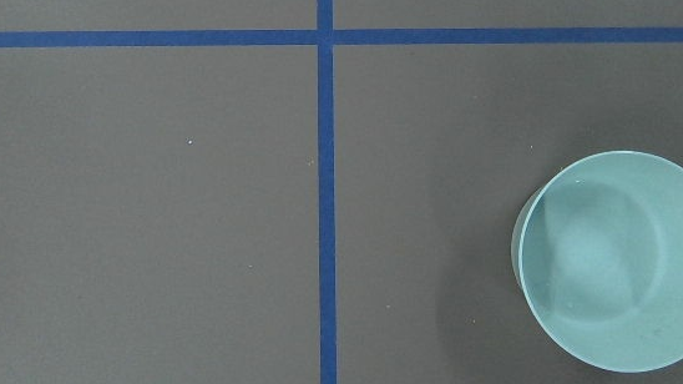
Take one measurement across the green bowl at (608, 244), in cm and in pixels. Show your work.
Physical size ≈ 12.2 cm
Opposite edges: (607, 152), (607, 369)
Apparent size = 369 − 152 = 217 px
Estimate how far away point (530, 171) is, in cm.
36.9
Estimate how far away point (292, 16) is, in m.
0.38
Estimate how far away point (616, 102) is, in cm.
37.1
